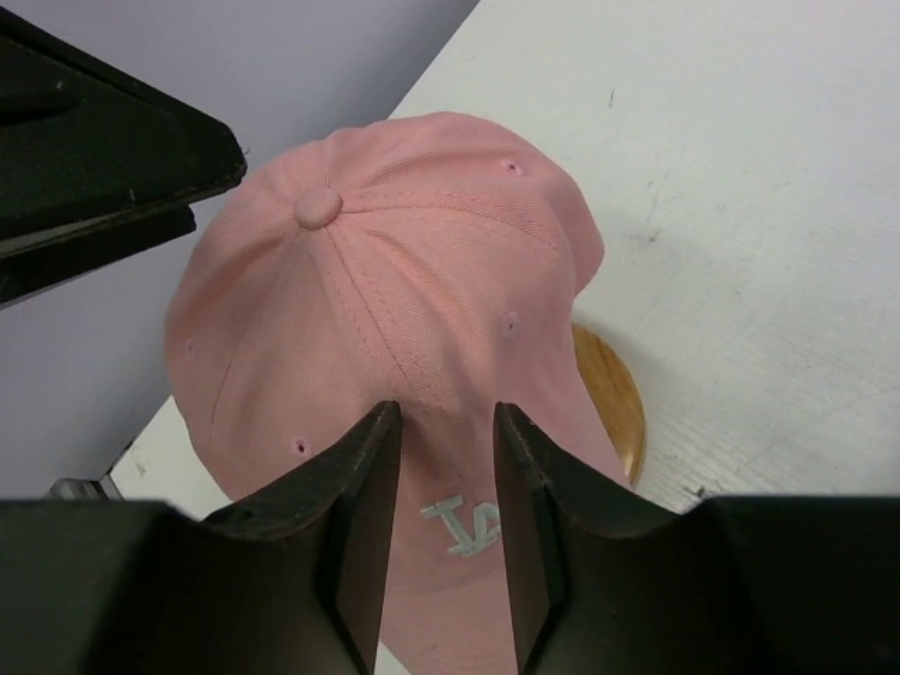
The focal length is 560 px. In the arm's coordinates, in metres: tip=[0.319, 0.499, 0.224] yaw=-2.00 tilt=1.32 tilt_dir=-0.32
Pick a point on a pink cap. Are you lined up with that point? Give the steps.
Pink cap: pixel (404, 260)
Spot straight below the gripper: (436, 405)
Gap right in the picture ≈ -0.001 m
Gap up in the picture ≈ 0.037 m
Picture right, in the arm's axes = (cos(yaw), sin(yaw)) = (cos(-2.00), sin(-2.00)) = (-0.416, -0.909)
Picture up, in the arm's axes = (-sin(yaw), cos(yaw)) = (0.909, -0.416)
Move = gap right · picture right + gap up · picture up = -0.001 · (-0.416, -0.909) + 0.037 · (0.909, -0.416) = (0.034, -0.014) m
New position = tip + move = (0.319, 0.499) + (0.034, -0.014) = (0.353, 0.485) m
Length of the move = √(0.034² + (-0.014)²) = 0.037 m
Lined up (within 0.02 m)? 0.037 ≥ 0.02, so no
